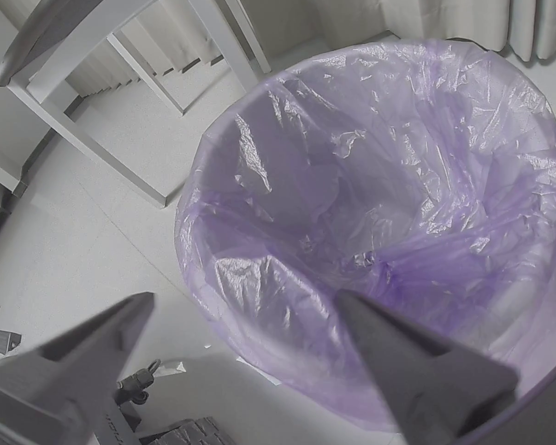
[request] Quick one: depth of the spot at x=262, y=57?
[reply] 23.2 inches
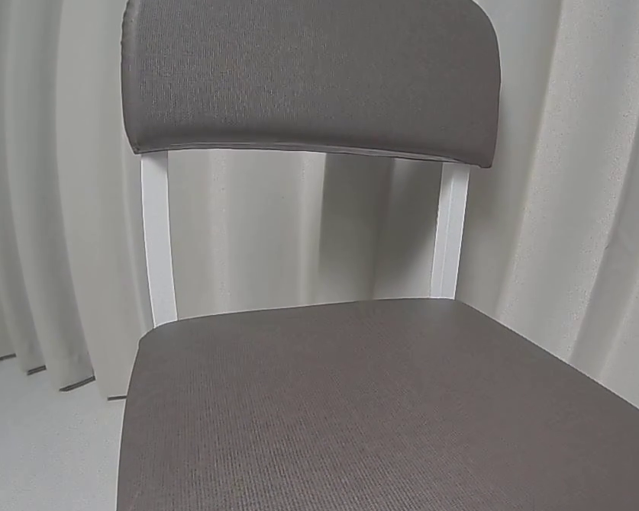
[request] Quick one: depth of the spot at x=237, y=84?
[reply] 14.4 inches
